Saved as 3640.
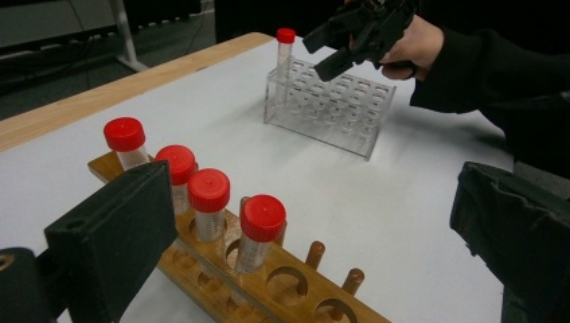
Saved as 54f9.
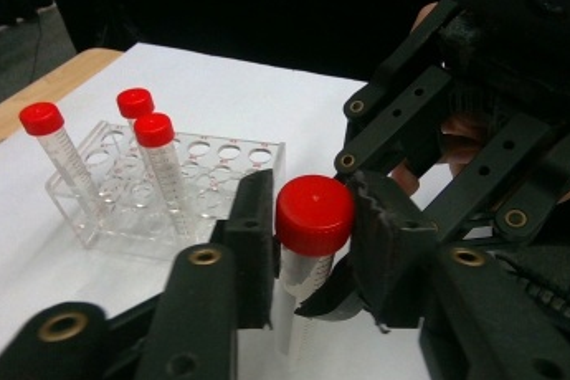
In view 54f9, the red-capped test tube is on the left.
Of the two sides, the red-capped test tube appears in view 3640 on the left.
